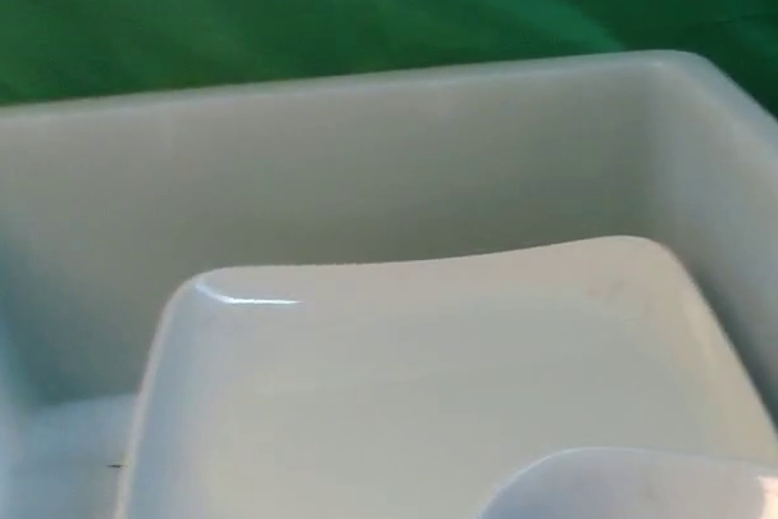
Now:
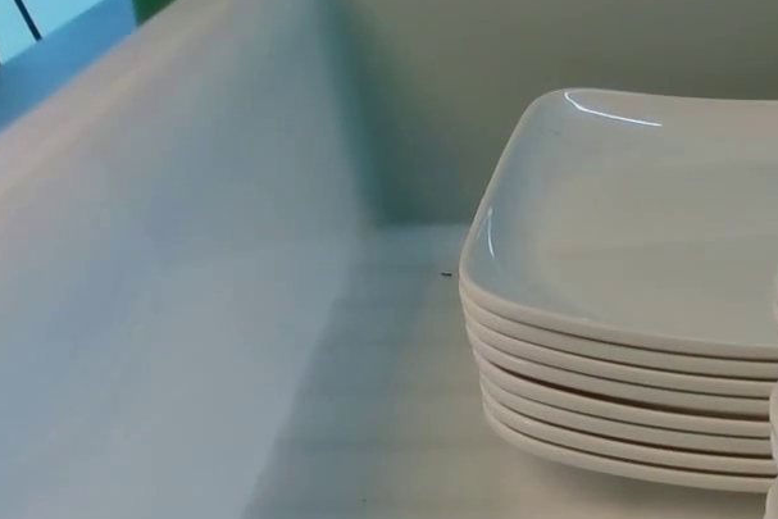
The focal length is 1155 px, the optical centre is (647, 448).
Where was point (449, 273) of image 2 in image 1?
[116, 471]
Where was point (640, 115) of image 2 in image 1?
[296, 292]
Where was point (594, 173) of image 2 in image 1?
[255, 373]
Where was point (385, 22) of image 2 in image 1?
[4, 209]
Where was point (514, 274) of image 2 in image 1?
out of view
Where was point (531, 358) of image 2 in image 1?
out of view
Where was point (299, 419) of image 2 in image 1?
out of view
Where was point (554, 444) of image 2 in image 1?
out of view
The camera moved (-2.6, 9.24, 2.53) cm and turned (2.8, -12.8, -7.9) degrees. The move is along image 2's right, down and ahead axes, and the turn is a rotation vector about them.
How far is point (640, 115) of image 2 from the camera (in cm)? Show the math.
In image 1: (296, 292)
Lens distortion: small
Without the rotation = (296, 292) rotated by (-2.8, 12.8, 7.9) degrees = (584, 327)
Parallax in y = 327 - 115 = 212 px
Pixels from centre = 327 - 448 = -121 px
Depth = (focal length * move down - pixels from centre * move ahead) / parallax = (1155 * 9.24 - (-121) * 2.53) / 212 = (10672.2 - (-306.13)) / 212 = 10978.33 / 212 = 51.8 cm
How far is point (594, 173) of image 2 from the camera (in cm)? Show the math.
In image 1: (255, 373)
Lens distortion: small
Without the rotation = (255, 373) rotated by (-2.8, 12.8, 7.9) degrees = (536, 399)
Parallax in y = 399 - 173 = 226 px
Pixels from centre = 399 - 448 = -49 px
Depth = (focal length * move down - pixels from centre * move ahead) / parallax = (1155 * 9.24 - (-49) * 2.53) / 226 = (10672.2 - (-123.97)) / 226 = 10796.17 / 226 = 47.8 cm
